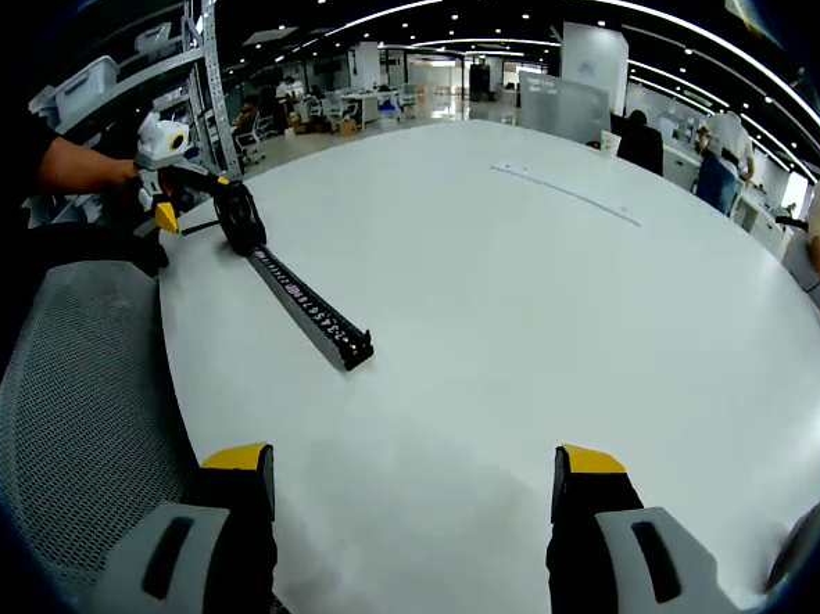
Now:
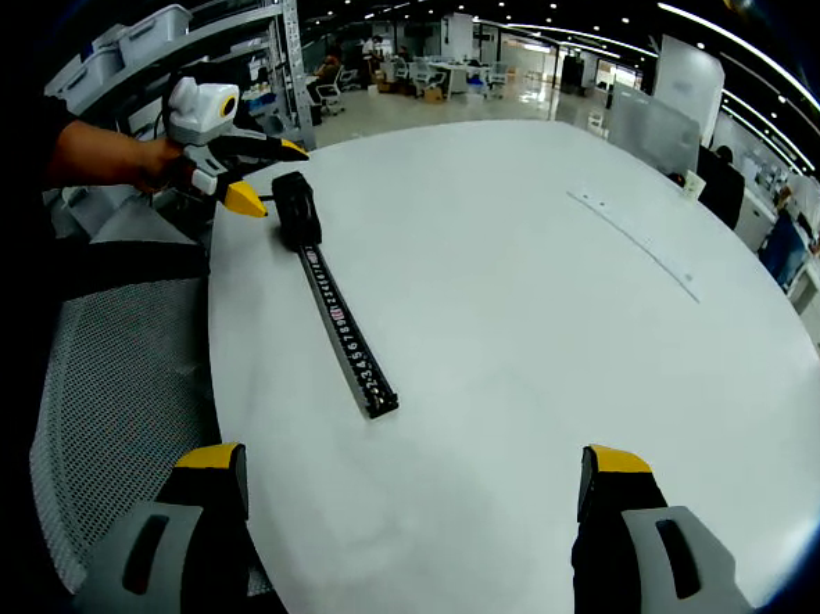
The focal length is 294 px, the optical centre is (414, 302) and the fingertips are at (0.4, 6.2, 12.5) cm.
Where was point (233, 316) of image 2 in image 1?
[189, 313]
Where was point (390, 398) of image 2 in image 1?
[363, 341]
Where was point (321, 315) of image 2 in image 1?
[276, 296]
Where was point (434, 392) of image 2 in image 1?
[403, 350]
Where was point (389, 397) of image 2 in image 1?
[361, 340]
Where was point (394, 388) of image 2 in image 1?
[364, 331]
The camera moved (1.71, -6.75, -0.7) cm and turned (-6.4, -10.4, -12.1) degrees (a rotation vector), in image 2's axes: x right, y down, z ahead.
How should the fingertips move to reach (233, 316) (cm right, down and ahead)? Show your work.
In image 1: (189, 313)
Lens distortion: too large to triangulate
Estimated depth ~ 26.8 cm
Right of the camera ~ -19.1 cm
Down from the camera ~ 1.5 cm
From the fingertips = (right, down, depth) - fingertips = (-19.1, 1.5, 26.8) - (0.4, 6.2, 12.5) = (-19.5, -4.7, 14.3) cm
Between the fingers? no
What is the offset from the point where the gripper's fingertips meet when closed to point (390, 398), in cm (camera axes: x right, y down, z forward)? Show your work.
In image 1: (363, 341)
Lens distortion: small
Without the rotation = (363, 341) rotated by (6.4, 10.4, 12.1) degrees = (413, 302)
Shift in y = 302 - 398 = -96 px
Pixels from centre = 302 - 302 = 0 px
Depth = (focal length * move down - pixels from centre * move ahead) / shift = (294 * (-6.75) - 0 * (-0.7)) / (-96) = (-1984.5 - 0) / (-96) = -1984.5 / (-96) = 20.7 cm
Right of the camera ~ -1.8 cm
Down from the camera ~ 7.0 cm
From the fingertips = (right, down, depth) - fingertips = (-1.8, 7.0, 20.7) - (0.4, 6.2, 12.5) = (-2.2, 0.8, 8.2) cm
Between the fingers? no
